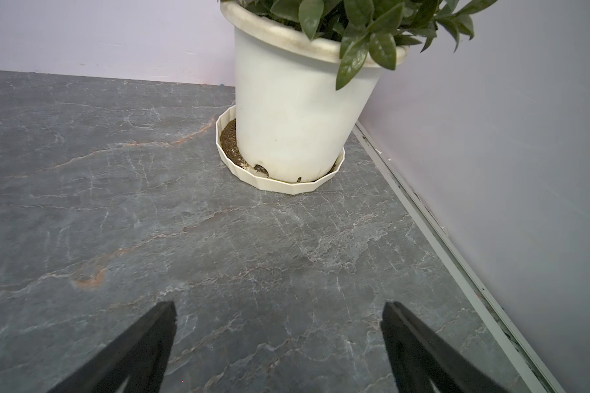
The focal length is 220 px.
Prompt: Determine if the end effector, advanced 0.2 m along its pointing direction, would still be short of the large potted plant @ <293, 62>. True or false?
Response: False.

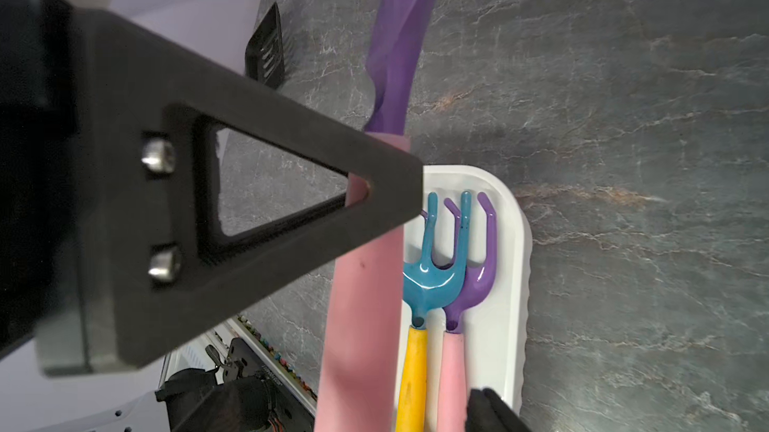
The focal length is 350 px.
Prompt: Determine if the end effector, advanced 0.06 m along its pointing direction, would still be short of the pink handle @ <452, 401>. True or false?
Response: True.

